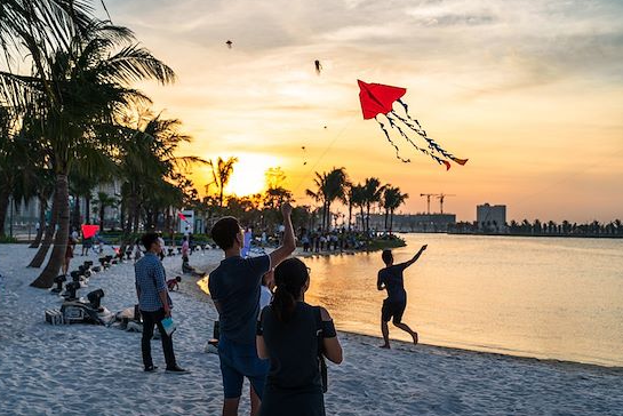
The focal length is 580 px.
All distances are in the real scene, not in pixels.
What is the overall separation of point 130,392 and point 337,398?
2.30m

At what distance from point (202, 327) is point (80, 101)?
5944 mm

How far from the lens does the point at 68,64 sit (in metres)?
4.69

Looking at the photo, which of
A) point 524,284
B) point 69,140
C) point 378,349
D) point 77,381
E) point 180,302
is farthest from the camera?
point 524,284

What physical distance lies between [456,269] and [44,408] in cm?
3516

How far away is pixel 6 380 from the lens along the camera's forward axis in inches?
266

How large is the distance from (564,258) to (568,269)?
17.5 m

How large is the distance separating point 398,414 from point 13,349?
573cm

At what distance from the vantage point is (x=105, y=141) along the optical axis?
967cm

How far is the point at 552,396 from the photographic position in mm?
7285

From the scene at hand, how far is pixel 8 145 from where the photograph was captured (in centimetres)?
612

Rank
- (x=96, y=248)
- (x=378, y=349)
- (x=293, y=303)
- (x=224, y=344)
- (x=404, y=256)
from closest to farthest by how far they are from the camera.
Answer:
(x=293, y=303) → (x=224, y=344) → (x=378, y=349) → (x=96, y=248) → (x=404, y=256)

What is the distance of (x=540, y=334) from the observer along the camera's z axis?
14.7 meters

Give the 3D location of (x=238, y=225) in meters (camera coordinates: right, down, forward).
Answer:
(-0.49, 0.12, 3.88)

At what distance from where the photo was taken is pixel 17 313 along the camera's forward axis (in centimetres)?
1166

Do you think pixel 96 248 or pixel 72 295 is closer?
pixel 72 295

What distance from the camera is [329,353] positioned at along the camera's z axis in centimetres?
302

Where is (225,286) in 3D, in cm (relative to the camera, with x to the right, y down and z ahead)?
(-58, 53, 390)

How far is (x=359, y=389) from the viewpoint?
7050 millimetres

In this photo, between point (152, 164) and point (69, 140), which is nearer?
point (69, 140)

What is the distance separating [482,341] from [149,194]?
1026 inches

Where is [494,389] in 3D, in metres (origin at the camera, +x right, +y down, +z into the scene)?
(2.39, 2.37, 7.52)

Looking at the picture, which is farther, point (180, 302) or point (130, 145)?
point (180, 302)
